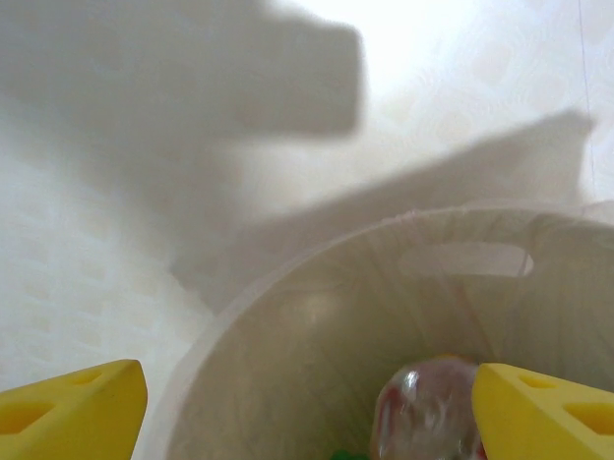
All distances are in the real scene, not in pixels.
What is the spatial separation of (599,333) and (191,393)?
237 mm

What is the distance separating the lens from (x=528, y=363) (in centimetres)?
28.0

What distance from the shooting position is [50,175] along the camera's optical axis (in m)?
0.29

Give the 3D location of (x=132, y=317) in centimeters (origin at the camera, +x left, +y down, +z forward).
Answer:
(17.0, 8.6, 37.4)

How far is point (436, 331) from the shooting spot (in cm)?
30.5

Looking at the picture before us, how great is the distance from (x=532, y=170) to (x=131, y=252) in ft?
1.08

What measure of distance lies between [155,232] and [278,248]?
0.335ft

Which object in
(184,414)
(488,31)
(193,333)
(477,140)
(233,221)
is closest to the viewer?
(184,414)

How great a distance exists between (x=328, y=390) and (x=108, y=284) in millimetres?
217

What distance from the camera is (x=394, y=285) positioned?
0.29 meters

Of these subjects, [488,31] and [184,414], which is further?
[488,31]

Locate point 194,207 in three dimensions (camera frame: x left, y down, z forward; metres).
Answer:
(0.089, -0.017, 0.306)

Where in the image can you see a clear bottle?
(425, 417)

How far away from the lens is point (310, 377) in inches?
11.07

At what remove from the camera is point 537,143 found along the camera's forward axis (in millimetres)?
278

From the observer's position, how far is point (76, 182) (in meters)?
0.29

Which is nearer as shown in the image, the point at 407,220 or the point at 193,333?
the point at 407,220

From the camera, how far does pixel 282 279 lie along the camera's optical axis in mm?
268
